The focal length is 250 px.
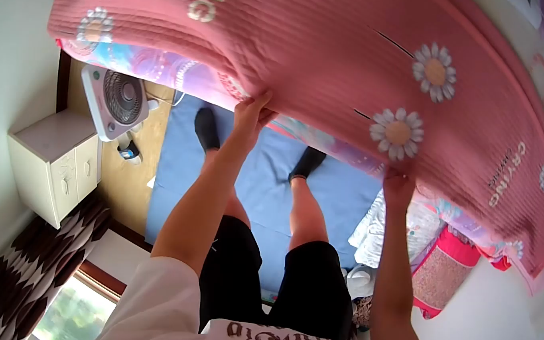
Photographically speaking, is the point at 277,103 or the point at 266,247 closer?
the point at 277,103

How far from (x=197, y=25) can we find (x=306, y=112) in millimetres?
318

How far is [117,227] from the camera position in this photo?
4.999ft

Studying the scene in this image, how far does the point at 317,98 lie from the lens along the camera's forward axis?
1.747 feet

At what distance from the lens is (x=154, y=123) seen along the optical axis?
111.9 cm

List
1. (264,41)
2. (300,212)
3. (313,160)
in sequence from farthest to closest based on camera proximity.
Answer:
(313,160), (300,212), (264,41)

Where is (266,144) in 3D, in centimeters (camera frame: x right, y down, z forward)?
(-2.3, -11.2, 108.7)

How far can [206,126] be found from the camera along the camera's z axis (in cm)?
100.7

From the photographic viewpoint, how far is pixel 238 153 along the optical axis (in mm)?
470

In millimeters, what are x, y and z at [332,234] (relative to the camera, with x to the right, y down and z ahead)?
(347, 357, 1311)

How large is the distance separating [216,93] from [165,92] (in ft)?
2.04

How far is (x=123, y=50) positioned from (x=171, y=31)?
154 mm

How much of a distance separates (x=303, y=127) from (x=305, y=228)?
0.31m

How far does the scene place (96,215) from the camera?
1266 mm

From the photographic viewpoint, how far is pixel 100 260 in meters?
1.22

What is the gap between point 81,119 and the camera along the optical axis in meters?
1.04

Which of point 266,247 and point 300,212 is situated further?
point 266,247

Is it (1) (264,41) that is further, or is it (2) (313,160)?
(2) (313,160)

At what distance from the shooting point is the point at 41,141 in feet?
2.95

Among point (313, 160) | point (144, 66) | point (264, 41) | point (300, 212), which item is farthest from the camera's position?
point (313, 160)

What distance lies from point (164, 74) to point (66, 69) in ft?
3.38

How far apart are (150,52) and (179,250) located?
1.559 feet

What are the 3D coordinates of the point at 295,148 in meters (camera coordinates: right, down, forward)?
(0.108, -0.099, 1.113)
